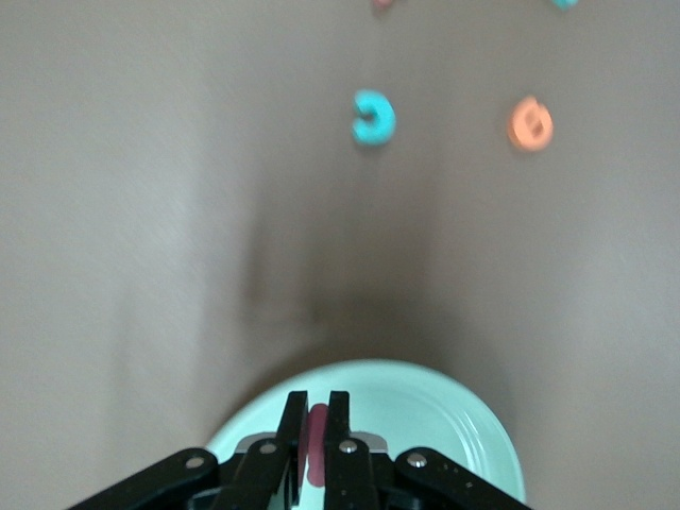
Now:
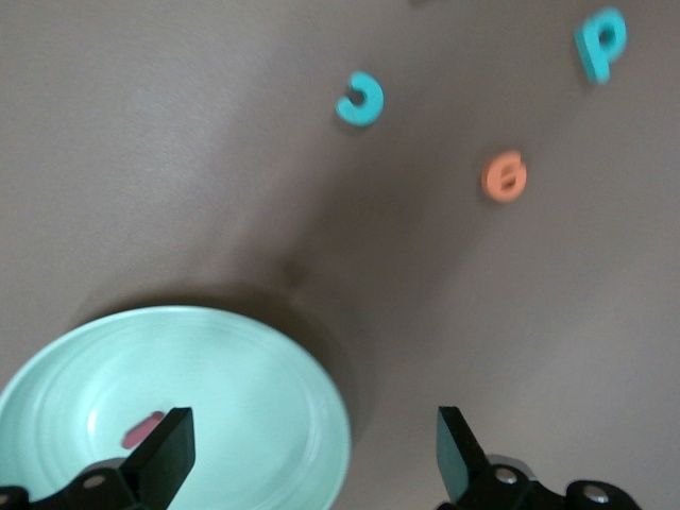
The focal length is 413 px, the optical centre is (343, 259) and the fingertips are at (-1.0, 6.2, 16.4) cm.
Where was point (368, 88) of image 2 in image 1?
[374, 105]
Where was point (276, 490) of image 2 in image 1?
out of view
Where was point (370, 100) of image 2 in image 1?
[382, 114]
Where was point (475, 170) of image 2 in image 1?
[500, 132]
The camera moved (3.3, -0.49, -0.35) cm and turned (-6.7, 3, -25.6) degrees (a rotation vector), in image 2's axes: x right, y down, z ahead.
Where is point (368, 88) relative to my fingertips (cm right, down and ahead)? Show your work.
Same point in image 1: (374, 105)
Lens distortion: small
Corrected for the turn = (374, 105) rotated by (6.7, -3, 25.6) degrees = (431, 76)
Shift in x = 431 - 368 = 63 px
Pixels from centre = 431 - 343 = 88 px
Depth = (focal length · move right - pixels from centre · move ahead) / shift = (413 · 3.3 - 88 · (-0.35)) / 63 = (1362.9 - (-30.8)) / 63 = 1393.7 / 63 = 22.1 cm
Right of the camera = (x - centre x) · depth / focal length = (368 - 343) · 22.1 / 413 = 1.3 cm
Down from the camera = (y - centre y) · depth / focal length = (88 - 259) · 22.1 / 413 = -9.2 cm
Offset = (right, down, depth) - fingertips = (1.3, -9.2, 22.1) - (-1.0, 6.2, 16.4) = (2.3, -15.4, 5.7) cm
Between the fingers? no
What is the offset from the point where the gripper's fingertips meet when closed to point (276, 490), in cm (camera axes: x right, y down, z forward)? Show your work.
Same point in image 1: out of view, so can't triangulate
Depth ≈ 27.6 cm
Right of the camera ≈ -4.5 cm
Down from the camera ≈ 15.6 cm
Offset = (right, down, depth) - fingertips = (-4.5, 15.6, 27.6) - (-1.0, 6.2, 16.4) = (-3.5, 9.4, 11.2) cm
Between the fingers? no
